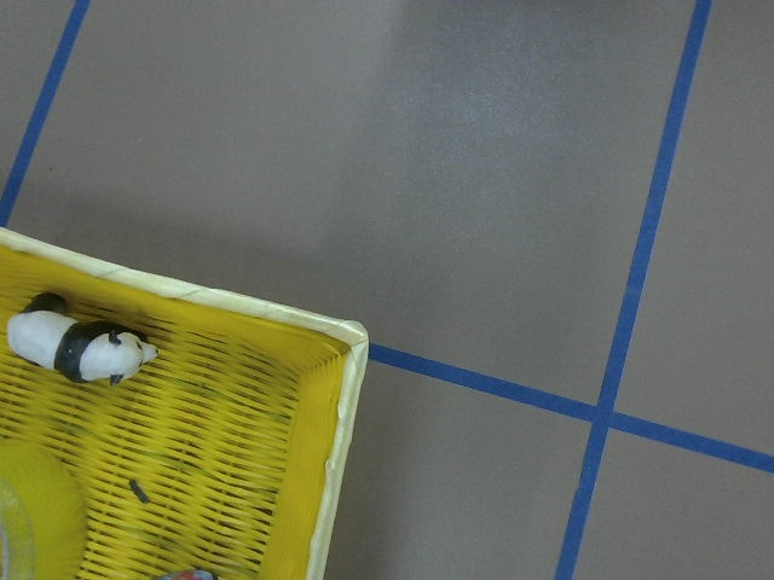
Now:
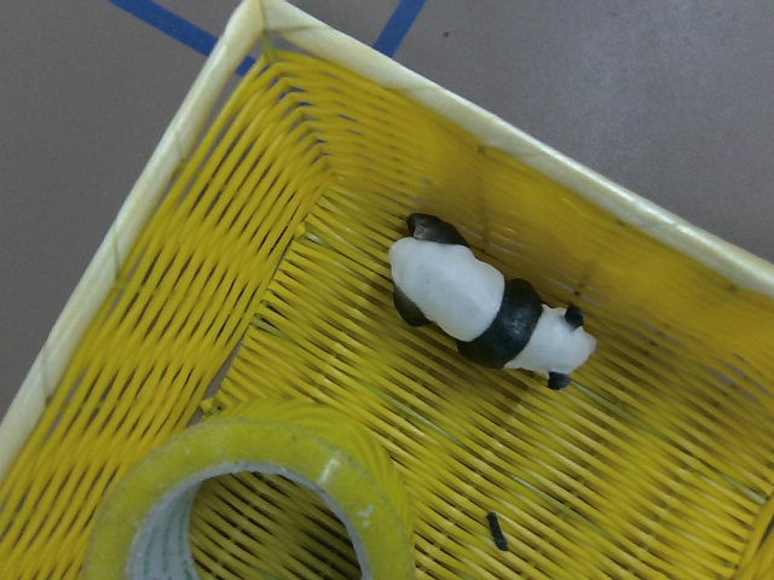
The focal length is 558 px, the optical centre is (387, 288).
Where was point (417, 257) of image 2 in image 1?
[11, 325]
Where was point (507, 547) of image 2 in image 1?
[148, 500]
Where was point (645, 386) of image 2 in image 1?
[215, 368]
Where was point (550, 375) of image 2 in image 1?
[118, 378]
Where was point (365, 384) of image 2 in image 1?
[37, 417]
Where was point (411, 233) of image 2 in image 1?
[35, 311]
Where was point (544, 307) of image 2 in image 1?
[99, 337]
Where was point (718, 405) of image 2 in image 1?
[260, 368]
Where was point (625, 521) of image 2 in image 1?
[215, 460]
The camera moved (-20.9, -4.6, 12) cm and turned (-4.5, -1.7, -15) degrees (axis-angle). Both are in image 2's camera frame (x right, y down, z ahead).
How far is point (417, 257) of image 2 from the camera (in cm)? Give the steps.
Same point in image 1: (11, 325)
Lens distortion: small
Without the rotation = (11, 325) rotated by (4.5, 1.7, 15) degrees = (42, 186)
Parallax in x = 42 - 417 = -375 px
Pixels from centre = 42 - 387 = -345 px
Depth = (focal length * move right - pixels from centre * move ahead) / parallax = (558 * (-20.9) - (-345) * 12) / (-375) = (-11662.2 - (-4140)) / (-375) = -7522.2 / (-375) = 20.1 cm
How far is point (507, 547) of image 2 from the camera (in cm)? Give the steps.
Same point in image 1: (148, 500)
Lens distortion: small
Without the rotation = (148, 500) rotated by (4.5, 1.7, 15) degrees = (133, 385)
Parallax in x = 133 - 507 = -374 px
Pixels from centre = 133 - 387 = -254 px
Depth = (focal length * move right - pixels from centre * move ahead) / parallax = (558 * (-20.9) - (-254) * 12) / (-374) = (-11662.2 - (-3048)) / (-374) = -8614.2 / (-374) = 23.0 cm
